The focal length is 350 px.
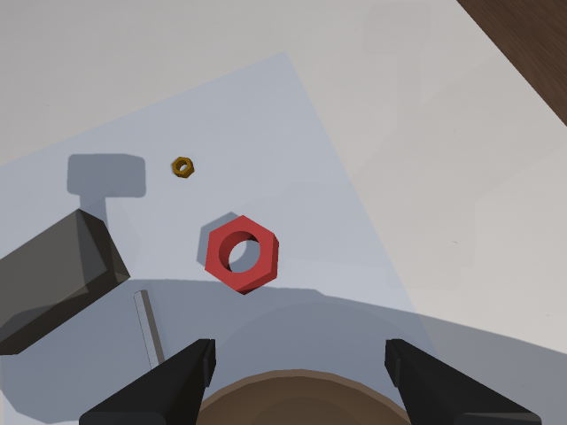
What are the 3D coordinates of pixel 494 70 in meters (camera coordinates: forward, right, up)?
(0.239, 0.145, 0.098)

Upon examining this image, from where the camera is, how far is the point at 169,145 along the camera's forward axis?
0.256 metres

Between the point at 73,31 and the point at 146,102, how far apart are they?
120 millimetres

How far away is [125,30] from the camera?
0.306 metres

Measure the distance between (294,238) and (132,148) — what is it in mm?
142

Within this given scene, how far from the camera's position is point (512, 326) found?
0.607 feet

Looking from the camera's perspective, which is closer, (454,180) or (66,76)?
(454,180)

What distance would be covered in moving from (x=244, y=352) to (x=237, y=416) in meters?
0.035

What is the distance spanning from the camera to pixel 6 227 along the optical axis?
0.252 metres

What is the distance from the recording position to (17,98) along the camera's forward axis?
11.67 inches

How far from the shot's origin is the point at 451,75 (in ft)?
0.797

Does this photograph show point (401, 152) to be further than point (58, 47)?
No

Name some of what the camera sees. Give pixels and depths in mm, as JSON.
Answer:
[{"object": "nut", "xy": [225, 246], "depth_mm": 210}, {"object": "block", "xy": [56, 279], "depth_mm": 203}]

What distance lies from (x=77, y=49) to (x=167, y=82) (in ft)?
0.333

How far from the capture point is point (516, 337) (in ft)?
0.600

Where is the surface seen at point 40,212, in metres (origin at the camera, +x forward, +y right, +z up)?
(0.253, -0.176, 0.000)

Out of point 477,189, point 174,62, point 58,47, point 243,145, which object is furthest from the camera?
point 58,47

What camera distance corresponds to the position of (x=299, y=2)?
11.32 inches
